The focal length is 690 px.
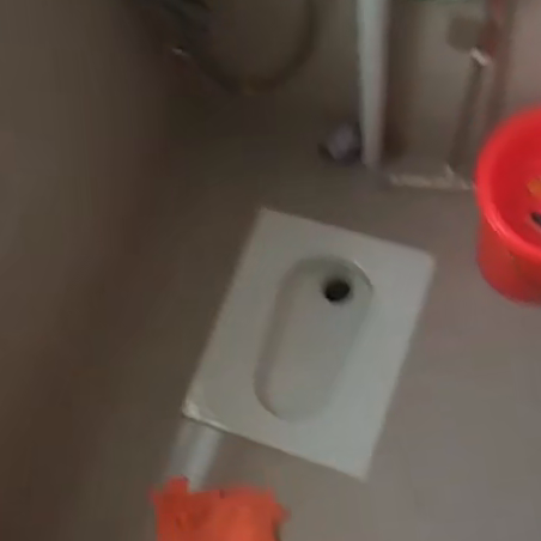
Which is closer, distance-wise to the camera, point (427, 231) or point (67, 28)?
point (67, 28)

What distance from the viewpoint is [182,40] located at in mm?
1521

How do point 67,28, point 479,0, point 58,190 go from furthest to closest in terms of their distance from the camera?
point 58,190, point 67,28, point 479,0

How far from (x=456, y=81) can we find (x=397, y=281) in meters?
0.484

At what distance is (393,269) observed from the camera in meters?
1.663

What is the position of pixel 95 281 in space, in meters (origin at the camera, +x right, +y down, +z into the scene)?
(-0.424, 0.030, 1.703)

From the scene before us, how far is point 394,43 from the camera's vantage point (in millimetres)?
1440

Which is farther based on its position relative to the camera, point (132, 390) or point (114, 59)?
point (132, 390)

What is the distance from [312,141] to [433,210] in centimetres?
34.7

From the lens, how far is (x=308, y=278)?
1810 millimetres

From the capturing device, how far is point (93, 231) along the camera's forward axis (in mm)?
1673

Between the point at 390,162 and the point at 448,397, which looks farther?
the point at 390,162

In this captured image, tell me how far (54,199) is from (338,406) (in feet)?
2.643

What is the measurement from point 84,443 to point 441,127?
1.143 metres

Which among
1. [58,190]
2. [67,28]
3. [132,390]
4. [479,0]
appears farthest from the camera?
[132,390]

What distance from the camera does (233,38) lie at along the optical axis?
1527mm

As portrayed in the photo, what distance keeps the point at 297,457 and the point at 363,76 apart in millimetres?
832

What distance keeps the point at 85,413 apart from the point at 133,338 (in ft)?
0.725

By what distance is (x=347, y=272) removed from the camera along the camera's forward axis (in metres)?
1.837

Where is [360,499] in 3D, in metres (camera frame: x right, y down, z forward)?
(0.206, 0.523, 1.517)

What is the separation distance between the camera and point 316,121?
168.5 cm

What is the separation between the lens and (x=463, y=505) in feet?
4.951

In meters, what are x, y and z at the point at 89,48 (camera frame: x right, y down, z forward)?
(-0.367, -0.449, 1.477)
